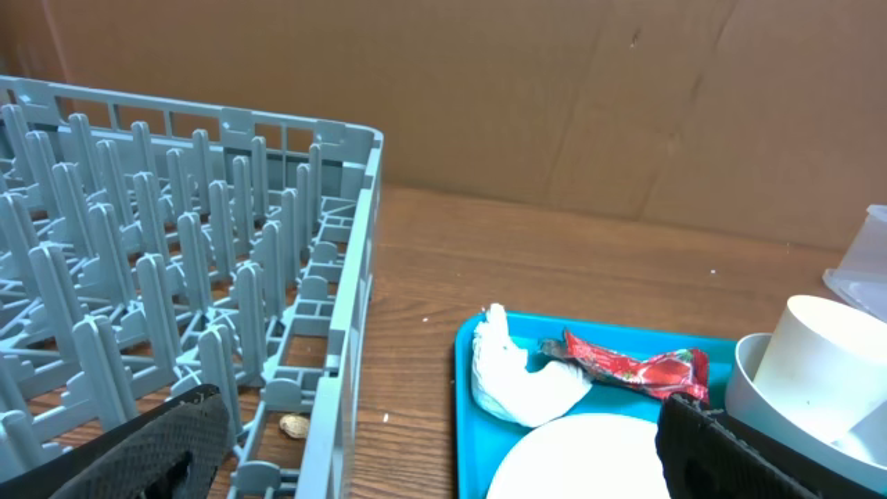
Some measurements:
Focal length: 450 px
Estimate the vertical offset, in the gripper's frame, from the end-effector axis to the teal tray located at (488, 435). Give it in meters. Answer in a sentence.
The gripper's vertical error to the teal tray located at (488, 435), expressed in its own frame, is 0.16 meters down.
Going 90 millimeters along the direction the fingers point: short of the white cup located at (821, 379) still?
Yes
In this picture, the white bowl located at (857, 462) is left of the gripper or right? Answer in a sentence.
The lateral correction needed for the white bowl located at (857, 462) is to the right.
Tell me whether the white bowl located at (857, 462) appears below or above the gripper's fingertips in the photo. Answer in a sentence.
In the photo, the white bowl located at (857, 462) is below the gripper's fingertips.
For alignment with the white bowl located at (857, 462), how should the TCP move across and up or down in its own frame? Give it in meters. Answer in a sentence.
The alignment correction needed for the white bowl located at (857, 462) in the end effector's frame is 0.23 meters to the right and 0.15 meters down.
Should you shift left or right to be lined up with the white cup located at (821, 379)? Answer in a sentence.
Relative to my fingers, the white cup located at (821, 379) is on my right.
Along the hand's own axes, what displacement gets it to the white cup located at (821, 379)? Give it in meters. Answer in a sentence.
The TCP reaches the white cup located at (821, 379) after a tool-frame translation of 0.25 meters to the right, 0.13 meters down and 0.15 meters forward.
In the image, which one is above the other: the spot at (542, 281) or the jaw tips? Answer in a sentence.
The spot at (542, 281) appears above the jaw tips in the image.
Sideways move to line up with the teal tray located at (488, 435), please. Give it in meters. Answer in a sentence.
Measured left/right from the fingertips, the teal tray located at (488, 435) sits 0.03 meters to the right.
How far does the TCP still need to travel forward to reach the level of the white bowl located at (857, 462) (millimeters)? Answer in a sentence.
To be level with the white bowl located at (857, 462), the gripper must still advance 104 millimeters.
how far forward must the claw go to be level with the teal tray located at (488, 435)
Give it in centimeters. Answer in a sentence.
For the fingertips to be even with the teal tray located at (488, 435), the arm must advance 14 centimeters.
